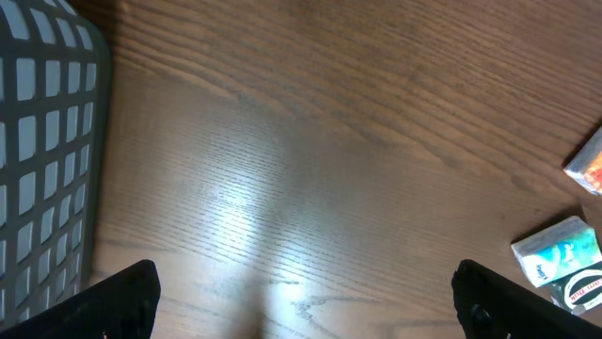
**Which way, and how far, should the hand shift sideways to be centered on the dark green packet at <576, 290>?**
right: 314mm

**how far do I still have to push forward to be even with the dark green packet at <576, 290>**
181mm

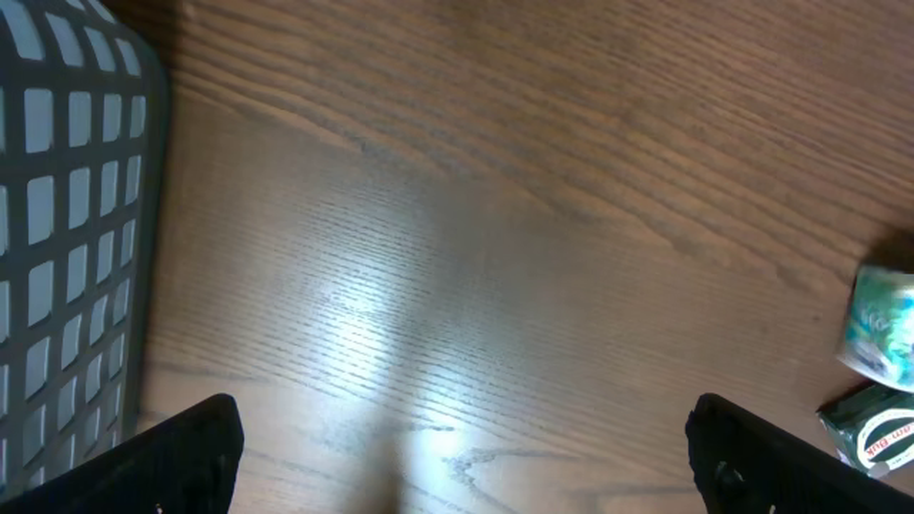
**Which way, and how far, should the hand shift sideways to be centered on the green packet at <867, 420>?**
right: 304mm

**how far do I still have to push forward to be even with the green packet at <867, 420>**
184mm

